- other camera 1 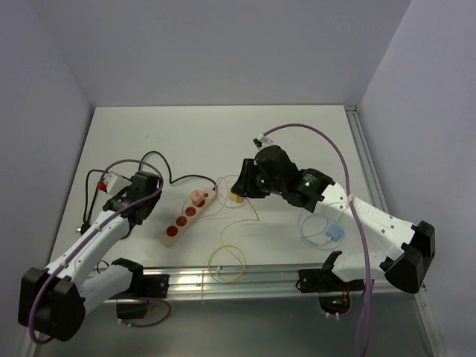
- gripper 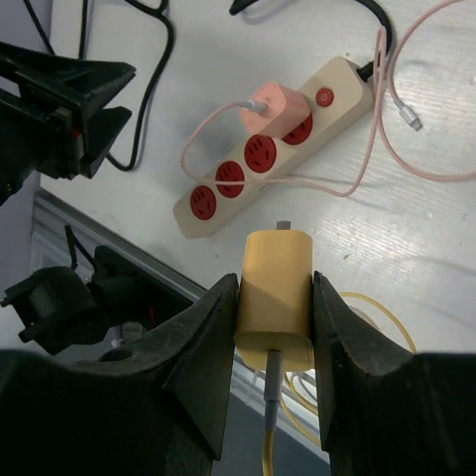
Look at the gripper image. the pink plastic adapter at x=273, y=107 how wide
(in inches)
2.0

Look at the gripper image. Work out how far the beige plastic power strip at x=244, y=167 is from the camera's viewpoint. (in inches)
15.0

